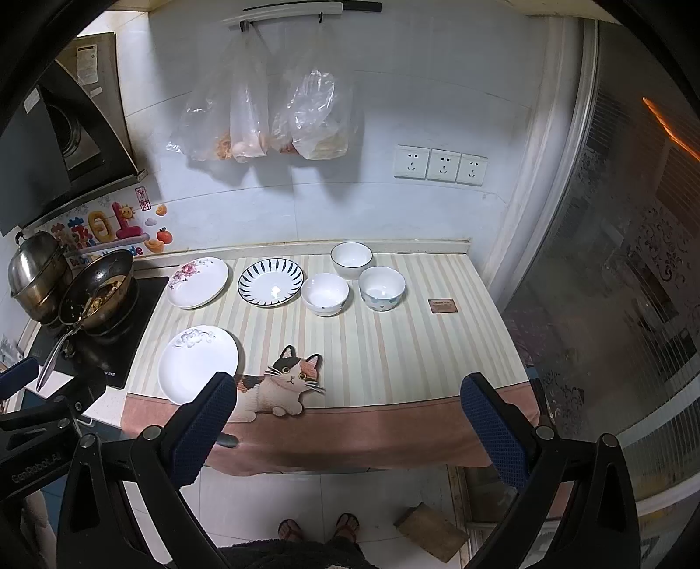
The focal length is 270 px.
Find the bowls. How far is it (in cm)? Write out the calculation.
Position in the image: (382, 288)
Edges: (359, 288), (406, 288)
Size in pixels = 406 - 359 = 47 px
Actual size: about 12.5 cm
Depth = focal length * actual size / size in pixels = 270 * 12.5 / 47 = 71.8 cm
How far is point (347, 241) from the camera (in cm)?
81.8
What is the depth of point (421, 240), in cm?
82.4
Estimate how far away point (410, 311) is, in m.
0.683
